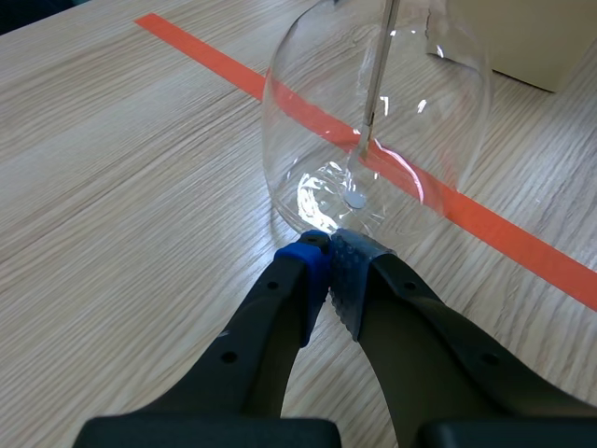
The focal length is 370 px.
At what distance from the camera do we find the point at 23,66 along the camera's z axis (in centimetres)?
26.7

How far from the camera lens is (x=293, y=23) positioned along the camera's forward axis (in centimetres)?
29.2

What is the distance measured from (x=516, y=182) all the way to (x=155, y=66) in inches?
9.93

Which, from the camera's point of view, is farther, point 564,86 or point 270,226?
point 564,86

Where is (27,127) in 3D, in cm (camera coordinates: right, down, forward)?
(-17.5, -6.7, 23.1)

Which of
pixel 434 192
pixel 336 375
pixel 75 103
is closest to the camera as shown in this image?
pixel 336 375

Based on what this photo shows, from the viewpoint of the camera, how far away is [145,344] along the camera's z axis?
6.13 inches

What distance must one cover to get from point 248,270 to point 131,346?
0.059 metres

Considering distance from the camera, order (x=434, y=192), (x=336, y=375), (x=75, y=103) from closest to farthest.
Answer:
(x=336, y=375) < (x=434, y=192) < (x=75, y=103)

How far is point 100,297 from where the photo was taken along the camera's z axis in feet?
0.550

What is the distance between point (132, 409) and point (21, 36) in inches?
12.28

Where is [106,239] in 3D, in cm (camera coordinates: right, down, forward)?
(-9.9, 0.4, 18.5)

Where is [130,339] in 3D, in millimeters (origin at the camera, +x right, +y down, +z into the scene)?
(-74, 46, 157)

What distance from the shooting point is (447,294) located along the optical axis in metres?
0.166

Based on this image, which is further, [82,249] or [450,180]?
[450,180]

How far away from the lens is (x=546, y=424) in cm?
5.0

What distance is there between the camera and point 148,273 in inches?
6.86

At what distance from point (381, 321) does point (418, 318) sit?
2.2 cm

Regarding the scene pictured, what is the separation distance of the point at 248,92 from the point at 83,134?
0.353ft

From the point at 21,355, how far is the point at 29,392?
0.017 m

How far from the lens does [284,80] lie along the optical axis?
248 millimetres

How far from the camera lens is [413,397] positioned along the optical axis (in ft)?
0.321
